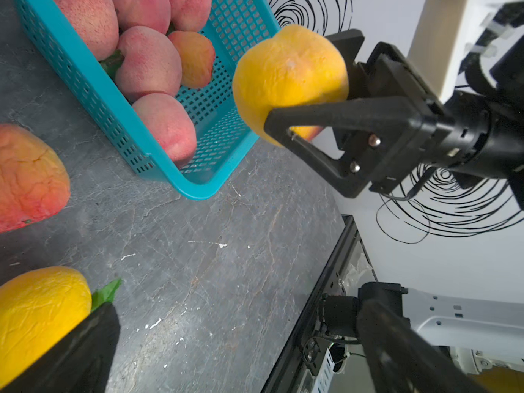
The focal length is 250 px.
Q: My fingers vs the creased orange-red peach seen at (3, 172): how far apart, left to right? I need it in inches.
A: 6.0 inches left
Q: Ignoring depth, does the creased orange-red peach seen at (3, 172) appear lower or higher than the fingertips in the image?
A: higher
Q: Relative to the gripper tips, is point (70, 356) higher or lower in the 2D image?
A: lower
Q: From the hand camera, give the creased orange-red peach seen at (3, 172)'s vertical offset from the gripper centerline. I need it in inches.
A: 0.4 inches up
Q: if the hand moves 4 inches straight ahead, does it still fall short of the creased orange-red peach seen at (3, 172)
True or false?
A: false
